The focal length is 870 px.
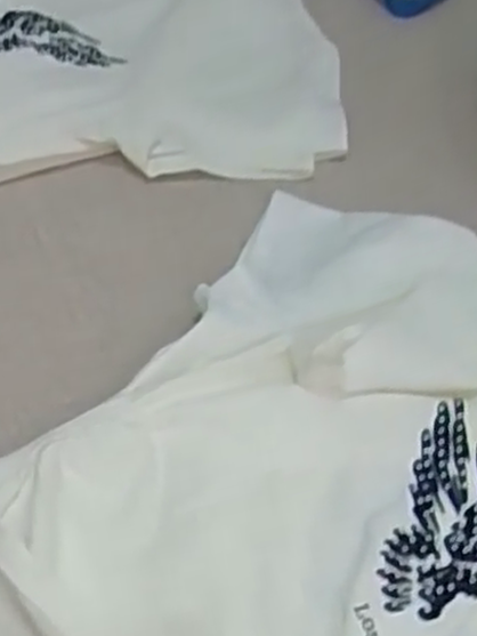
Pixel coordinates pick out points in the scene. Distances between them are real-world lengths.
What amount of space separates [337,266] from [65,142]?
0.19m

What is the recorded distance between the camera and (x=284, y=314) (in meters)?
0.48

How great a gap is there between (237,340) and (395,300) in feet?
0.32

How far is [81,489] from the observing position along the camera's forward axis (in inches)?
15.54

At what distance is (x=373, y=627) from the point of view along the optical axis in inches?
14.91

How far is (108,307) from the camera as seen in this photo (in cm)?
48.2

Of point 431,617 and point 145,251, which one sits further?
point 145,251

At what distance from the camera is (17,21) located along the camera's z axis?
2.088 feet

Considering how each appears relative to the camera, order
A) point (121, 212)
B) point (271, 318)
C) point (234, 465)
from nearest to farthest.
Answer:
1. point (234, 465)
2. point (271, 318)
3. point (121, 212)

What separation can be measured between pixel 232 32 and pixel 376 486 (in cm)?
35.9

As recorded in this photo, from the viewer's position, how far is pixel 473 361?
0.46 meters

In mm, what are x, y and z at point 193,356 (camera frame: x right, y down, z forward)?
(-23, 20, 441)

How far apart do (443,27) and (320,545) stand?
43.2 cm

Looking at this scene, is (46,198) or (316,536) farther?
(46,198)

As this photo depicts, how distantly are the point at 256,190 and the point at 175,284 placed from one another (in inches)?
3.83

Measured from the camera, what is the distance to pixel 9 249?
501mm

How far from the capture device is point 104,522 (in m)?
0.39

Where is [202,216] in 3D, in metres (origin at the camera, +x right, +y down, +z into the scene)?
(-0.022, -0.061, 0.536)

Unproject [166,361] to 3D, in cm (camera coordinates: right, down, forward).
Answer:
(-3.7, 2.2, 43.7)

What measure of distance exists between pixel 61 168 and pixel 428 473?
0.948 feet

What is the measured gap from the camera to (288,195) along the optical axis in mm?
550

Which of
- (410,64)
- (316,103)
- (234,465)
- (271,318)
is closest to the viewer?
(234,465)
